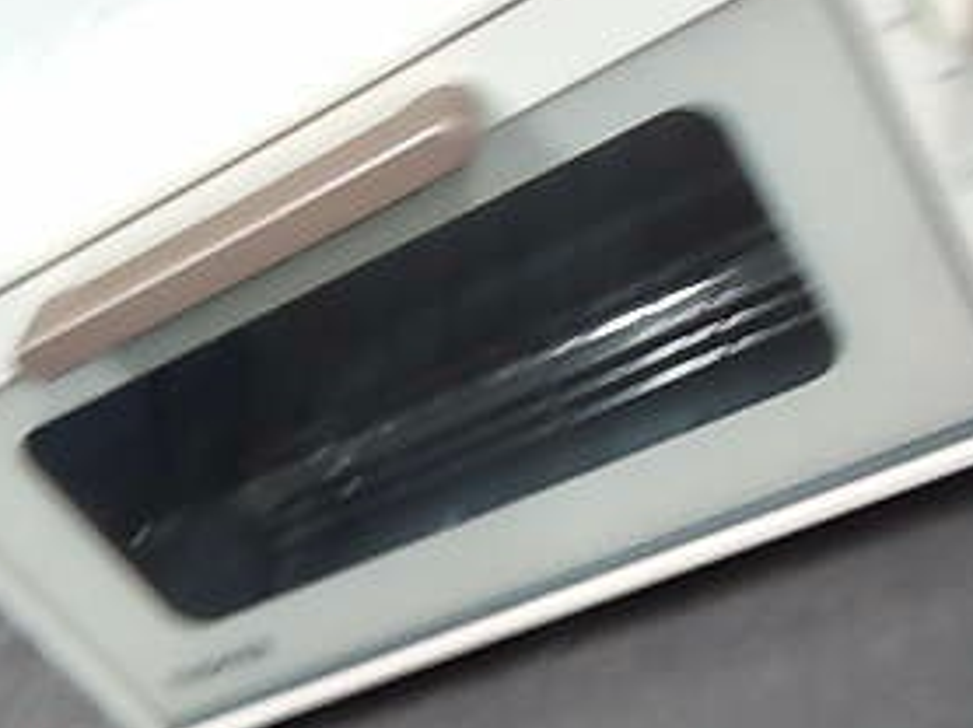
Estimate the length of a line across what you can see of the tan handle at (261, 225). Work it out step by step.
Real size ≈ 12.9 cm
Edge pixels: (18, 355), (478, 111)
Size in the image = √((478 − 18)² + (355 − 111)²) = 521 px
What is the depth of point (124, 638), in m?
0.501
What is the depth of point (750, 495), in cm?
44.2
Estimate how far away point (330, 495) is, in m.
0.461
